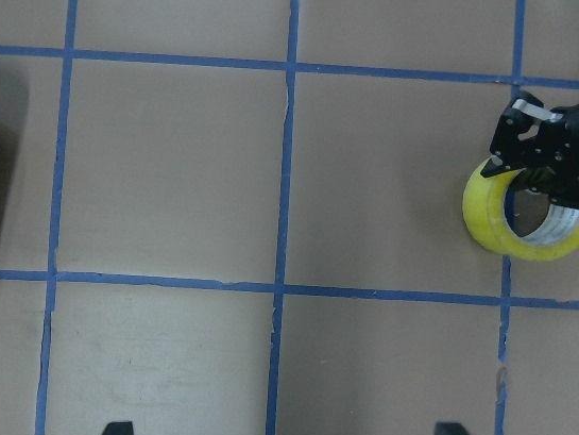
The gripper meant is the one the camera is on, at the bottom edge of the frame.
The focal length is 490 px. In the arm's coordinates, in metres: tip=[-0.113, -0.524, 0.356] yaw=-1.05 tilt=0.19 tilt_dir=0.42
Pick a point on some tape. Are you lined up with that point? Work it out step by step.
Tape: pixel (554, 239)
Where the gripper would land: (251, 339)
Gap right in the image ≈ 0.299 m
Gap up in the image ≈ 0.094 m
Image right, in the arm's axes = (cos(yaw), sin(yaw)) = (cos(-1.05), sin(-1.05)) = (0.498, -0.867)
Image up, in the arm's axes = (-sin(yaw), cos(yaw)) = (0.867, 0.498)
Move = gap right × image right + gap up × image up = 0.299 × (0.498, -0.867) + 0.094 × (0.867, 0.498) = (0.230, -0.212) m
Target = tip + move = (-0.113, -0.524) + (0.230, -0.212) = (0.117, -0.736) m
Length of the move = √(0.230² + (-0.212)²) = 0.313 m
Lined up (within 0.02 m)? 0.313 ≥ 0.02, so no
